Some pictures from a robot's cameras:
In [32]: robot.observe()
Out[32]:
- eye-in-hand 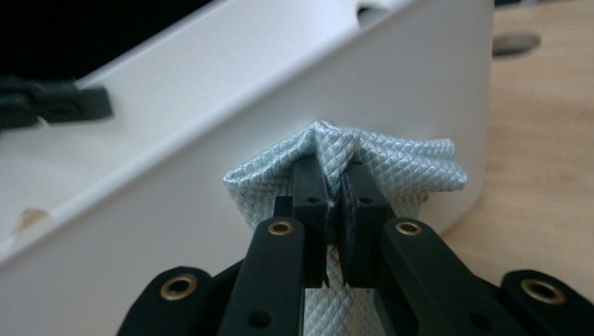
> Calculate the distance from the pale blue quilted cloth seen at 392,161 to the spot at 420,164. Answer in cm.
1.2 centimeters
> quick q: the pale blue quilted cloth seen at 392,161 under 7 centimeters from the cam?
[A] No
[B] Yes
A
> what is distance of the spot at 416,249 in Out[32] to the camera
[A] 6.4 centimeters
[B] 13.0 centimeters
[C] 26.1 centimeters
A
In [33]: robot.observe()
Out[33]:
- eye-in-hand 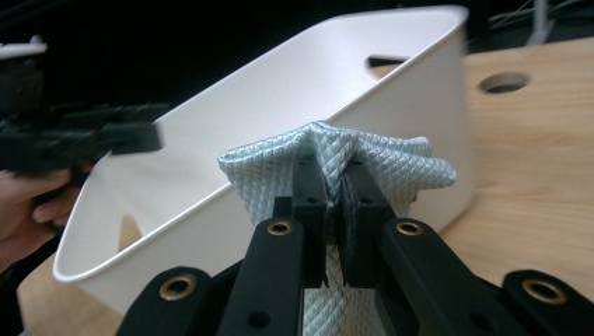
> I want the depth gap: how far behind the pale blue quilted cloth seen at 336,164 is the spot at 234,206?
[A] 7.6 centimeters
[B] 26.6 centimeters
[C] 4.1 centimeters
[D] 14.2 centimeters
C
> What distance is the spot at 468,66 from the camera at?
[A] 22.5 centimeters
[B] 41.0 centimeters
B
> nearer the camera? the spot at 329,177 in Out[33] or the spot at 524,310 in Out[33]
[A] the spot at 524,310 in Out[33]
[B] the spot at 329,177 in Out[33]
A
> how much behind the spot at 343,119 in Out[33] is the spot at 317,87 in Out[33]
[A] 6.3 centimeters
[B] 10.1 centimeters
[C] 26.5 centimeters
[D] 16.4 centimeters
D
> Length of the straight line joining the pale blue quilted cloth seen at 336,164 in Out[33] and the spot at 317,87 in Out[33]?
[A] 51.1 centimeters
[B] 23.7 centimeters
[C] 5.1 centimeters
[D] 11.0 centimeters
B
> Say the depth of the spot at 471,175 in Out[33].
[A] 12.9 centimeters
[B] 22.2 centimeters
B
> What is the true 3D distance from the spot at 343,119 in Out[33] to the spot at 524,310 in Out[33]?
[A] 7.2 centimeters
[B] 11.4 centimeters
B
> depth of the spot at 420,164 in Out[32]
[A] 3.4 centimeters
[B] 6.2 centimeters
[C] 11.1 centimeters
C
